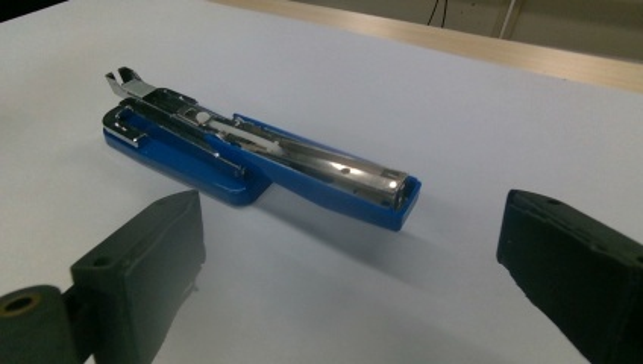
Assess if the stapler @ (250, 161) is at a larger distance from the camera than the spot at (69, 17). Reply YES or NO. NO
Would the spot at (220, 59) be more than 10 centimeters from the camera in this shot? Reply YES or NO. YES
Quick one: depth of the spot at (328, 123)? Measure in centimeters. I'd estimate 23.4 centimeters.
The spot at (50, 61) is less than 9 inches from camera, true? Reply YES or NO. NO
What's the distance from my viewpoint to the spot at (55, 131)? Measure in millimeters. Close to 242 millimeters.
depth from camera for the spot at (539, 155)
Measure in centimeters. Maybe 20.1 centimeters.
